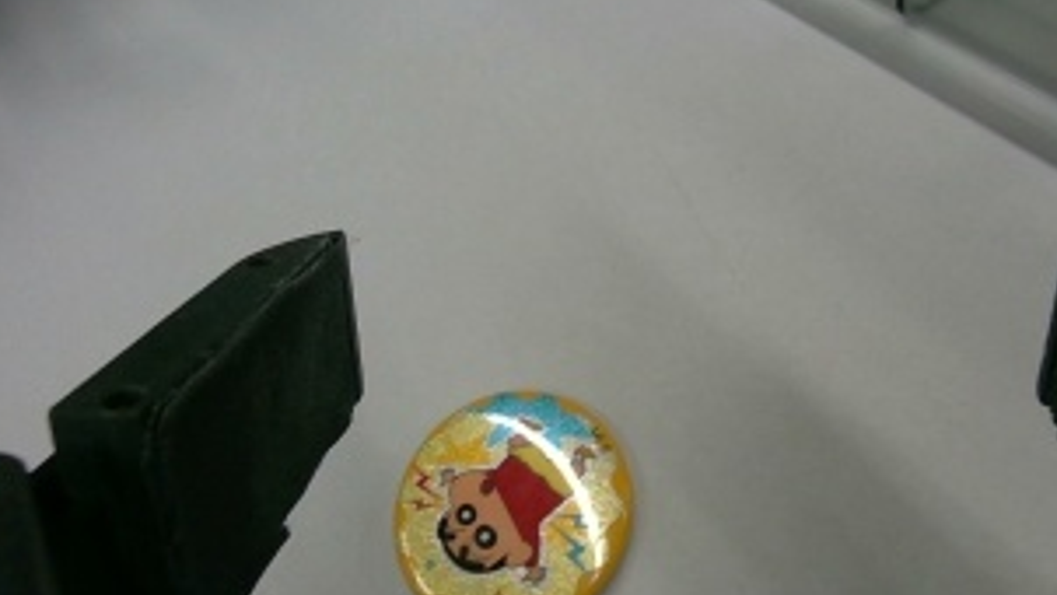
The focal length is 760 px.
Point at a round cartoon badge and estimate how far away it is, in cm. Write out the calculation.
Location: (512, 495)
Endpoints: (397, 511), (628, 511)
Span in pixels = 628 − 397 = 231 px
Real span ≈ 4.3 cm
Distance from the camera = focal length × real span ÷ span in pixels = 760 × 4.3 ÷ 231 = 14.1 cm
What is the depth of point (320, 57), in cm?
22.3
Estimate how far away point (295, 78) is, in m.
0.22
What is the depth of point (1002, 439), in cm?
13.9
